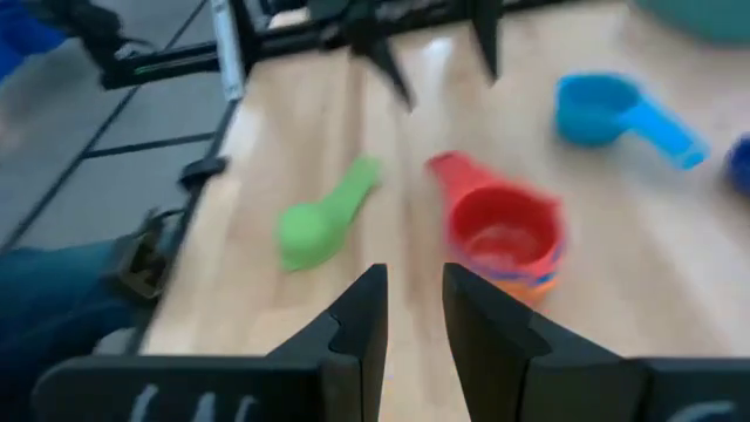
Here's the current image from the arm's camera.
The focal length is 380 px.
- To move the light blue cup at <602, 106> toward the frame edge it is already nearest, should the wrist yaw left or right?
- left
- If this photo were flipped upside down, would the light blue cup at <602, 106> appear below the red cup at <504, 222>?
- yes
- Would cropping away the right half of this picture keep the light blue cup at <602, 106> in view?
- no
